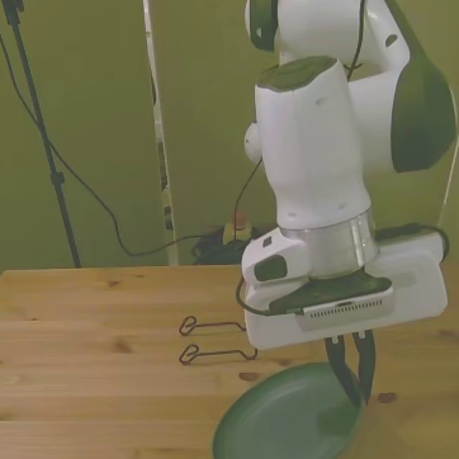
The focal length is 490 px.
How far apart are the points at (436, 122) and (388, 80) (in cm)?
5.9
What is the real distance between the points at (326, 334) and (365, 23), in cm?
34.8
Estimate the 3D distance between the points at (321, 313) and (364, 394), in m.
0.114
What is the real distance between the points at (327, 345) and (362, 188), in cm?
16.4
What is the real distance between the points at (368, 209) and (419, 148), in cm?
8.0
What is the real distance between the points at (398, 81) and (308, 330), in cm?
24.3
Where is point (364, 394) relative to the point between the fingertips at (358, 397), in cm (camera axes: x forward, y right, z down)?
-1.6, 0.3, -0.6
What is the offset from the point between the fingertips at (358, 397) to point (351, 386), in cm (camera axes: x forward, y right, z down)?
-1.9, -1.2, -1.6
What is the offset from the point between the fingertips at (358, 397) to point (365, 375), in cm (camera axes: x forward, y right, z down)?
-2.6, 0.1, -2.8
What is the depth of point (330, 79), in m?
0.384
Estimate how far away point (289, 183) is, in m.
0.412
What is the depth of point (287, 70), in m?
0.396
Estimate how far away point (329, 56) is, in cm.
39.7
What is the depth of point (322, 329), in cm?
49.0
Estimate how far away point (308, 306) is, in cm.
48.1
